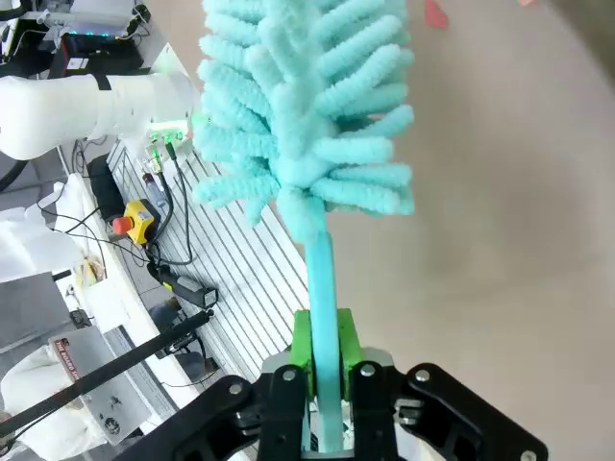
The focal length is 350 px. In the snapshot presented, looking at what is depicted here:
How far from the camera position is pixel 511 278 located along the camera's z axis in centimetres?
29.4

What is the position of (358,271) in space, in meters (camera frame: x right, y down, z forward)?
(0.057, 0.037, 0.380)

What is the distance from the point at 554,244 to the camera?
0.865 ft

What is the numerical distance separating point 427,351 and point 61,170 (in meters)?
3.42

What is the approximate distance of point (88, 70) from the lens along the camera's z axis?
4.719ft

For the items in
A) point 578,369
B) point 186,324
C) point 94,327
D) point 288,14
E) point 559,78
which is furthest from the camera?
point 94,327

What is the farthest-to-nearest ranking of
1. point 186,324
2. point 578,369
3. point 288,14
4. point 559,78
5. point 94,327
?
point 94,327 → point 186,324 → point 578,369 → point 559,78 → point 288,14

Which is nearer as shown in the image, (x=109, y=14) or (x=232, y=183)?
(x=232, y=183)

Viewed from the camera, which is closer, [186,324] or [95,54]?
[186,324]

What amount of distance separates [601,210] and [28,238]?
0.95 m

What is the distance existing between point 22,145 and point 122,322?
0.53 meters

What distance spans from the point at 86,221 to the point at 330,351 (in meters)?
0.84

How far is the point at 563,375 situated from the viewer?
28.0 cm

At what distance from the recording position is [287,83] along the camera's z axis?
107 mm

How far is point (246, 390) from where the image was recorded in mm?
109

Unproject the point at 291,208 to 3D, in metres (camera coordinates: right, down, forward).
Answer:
(-0.006, -0.010, 0.120)

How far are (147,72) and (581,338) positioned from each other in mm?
870

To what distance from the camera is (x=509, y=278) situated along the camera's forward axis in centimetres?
29.5

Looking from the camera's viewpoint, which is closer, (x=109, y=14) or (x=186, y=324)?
(x=186, y=324)

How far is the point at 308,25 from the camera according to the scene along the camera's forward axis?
10.6 centimetres

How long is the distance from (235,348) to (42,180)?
342.3 centimetres

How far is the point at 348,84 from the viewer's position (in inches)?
4.30

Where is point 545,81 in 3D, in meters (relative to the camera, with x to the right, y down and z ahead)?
(0.210, -0.138, 0.231)
